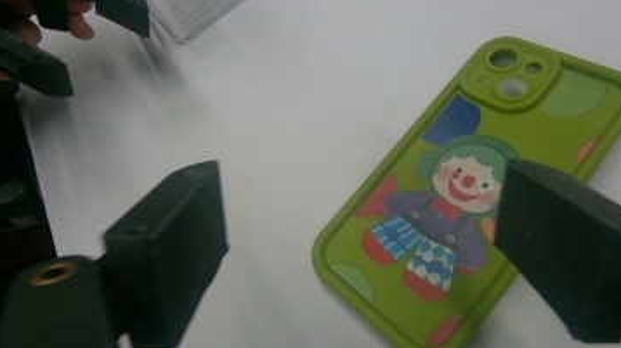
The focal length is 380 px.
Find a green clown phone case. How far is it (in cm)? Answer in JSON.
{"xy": [533, 104], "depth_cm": 16.9}
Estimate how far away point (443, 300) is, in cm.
14.7
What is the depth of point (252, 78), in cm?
25.1
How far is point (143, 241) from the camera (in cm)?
6.7
